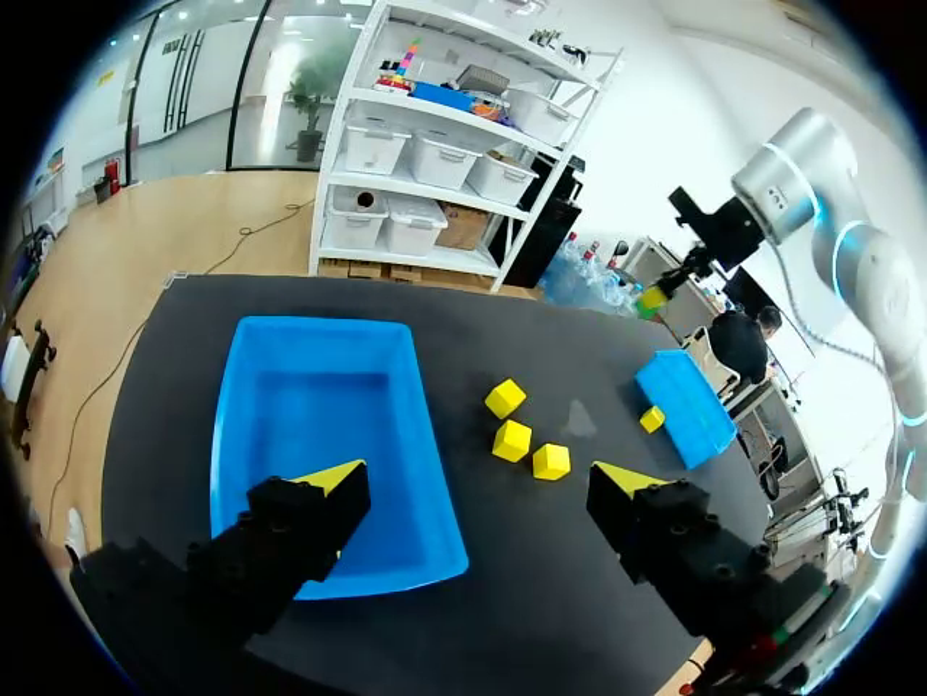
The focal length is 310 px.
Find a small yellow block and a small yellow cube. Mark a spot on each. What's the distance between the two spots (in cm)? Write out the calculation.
Small yellow block: at (507, 398), depth: about 34.2 cm
Small yellow cube: at (652, 419), depth: about 43.9 cm
Difference in the image plane: about 26.3 cm
Depth difference = 43.9 - 34.2 = 9.7 cm
Distance = sqrt(difference in the image plane^2 + depth difference^2) = sqrt(26.3^2 + 9.7^2) = 28.0 cm
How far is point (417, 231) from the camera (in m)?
1.441
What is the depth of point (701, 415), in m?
0.528
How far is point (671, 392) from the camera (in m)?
0.464
